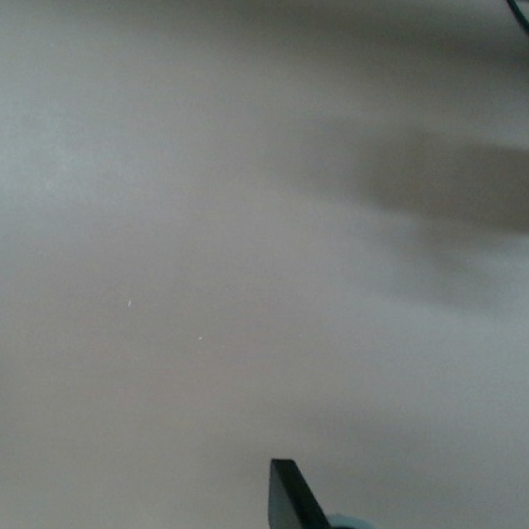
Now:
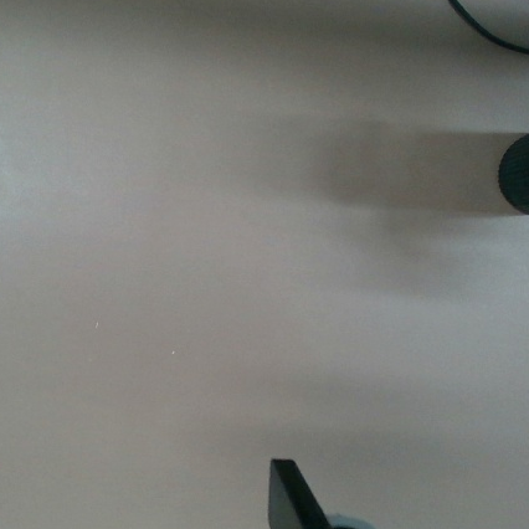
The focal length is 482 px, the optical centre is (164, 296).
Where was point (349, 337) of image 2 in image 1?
[376, 341]
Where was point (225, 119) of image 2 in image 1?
[274, 116]
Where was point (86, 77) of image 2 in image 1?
[144, 65]
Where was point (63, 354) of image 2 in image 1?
[94, 328]
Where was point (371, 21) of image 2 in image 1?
[431, 31]
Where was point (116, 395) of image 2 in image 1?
[140, 373]
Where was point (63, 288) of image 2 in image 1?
[101, 265]
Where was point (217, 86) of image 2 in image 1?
[270, 83]
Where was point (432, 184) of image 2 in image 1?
[477, 197]
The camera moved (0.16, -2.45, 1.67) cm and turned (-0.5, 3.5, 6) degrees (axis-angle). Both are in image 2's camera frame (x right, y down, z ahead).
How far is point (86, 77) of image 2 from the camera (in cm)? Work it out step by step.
In image 1: (144, 65)
Lens distortion: small
With the camera's turn undone = (144, 65) rotated by (0.5, -3.5, -6) degrees = (90, 63)
Parallax in y = 63 - 77 = -14 px
Pixels from centre = 63 - 296 = -233 px
Depth = (focal length * move down - pixels from centre * move ahead) / parallax = (482 * (-2.45) - (-233) * 1.67) / (-14) = (-1180.9 - (-389.11)) / (-14) = -791.79 / (-14) = 56.6 cm
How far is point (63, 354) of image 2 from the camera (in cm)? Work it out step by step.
In image 1: (94, 328)
Lens distortion: small
With the camera's turn undone = (94, 328) rotated by (0.5, -3.5, -6) degrees = (67, 333)
Parallax in y = 333 - 354 = -21 px
Pixels from centre = 333 - 296 = 37 px
Depth = (focal length * move down - pixels from centre * move ahead) / parallax = (482 * (-2.45) - 37 * 1.67) / (-21) = (-1180.9 - 61.79) / (-21) = -1242.69 / (-21) = 59.2 cm
